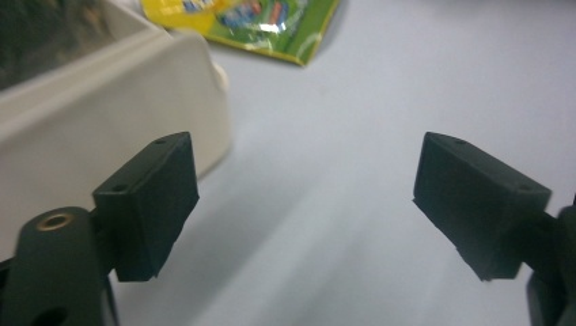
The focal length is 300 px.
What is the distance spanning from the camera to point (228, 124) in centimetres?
17.5

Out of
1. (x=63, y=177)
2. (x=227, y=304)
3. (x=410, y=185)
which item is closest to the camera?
(x=63, y=177)

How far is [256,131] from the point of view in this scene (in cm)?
20.5

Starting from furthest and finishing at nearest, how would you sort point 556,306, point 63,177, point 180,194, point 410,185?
point 410,185, point 63,177, point 180,194, point 556,306

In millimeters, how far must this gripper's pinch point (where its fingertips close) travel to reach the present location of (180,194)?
44

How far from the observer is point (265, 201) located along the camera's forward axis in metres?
0.172

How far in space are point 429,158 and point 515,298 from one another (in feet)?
0.336

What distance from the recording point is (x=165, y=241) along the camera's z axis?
3.12 inches

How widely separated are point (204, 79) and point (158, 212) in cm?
8.0

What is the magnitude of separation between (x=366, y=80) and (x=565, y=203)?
148mm

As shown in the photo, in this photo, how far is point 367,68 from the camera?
24.4 cm

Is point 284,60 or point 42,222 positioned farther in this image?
point 284,60

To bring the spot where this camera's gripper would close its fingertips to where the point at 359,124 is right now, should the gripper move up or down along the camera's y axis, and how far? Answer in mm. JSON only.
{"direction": "up", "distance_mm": 23}

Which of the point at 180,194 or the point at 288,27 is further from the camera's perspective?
the point at 288,27

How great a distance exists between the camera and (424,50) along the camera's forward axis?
0.848ft

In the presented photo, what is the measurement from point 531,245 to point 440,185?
0.088 ft

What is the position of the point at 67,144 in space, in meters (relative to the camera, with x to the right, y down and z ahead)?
(-0.080, -0.007, 0.106)

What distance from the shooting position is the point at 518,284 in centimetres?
14.4

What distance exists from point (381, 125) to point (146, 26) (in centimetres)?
17.0

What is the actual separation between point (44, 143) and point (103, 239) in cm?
5.8

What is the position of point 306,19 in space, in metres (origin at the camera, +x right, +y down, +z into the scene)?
(0.016, -0.123, 0.251)

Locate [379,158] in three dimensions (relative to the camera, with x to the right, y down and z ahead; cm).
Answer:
(5.9, -0.3, 19.0)

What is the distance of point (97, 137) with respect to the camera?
0.113 meters

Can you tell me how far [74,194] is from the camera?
114 mm

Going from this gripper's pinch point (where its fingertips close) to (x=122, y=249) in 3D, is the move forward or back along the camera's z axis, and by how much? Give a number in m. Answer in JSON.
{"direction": "back", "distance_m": 0.038}

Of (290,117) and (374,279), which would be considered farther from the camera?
(290,117)

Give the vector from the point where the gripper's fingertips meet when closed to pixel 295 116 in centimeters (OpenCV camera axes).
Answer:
(0.1, -2.9, 10.5)
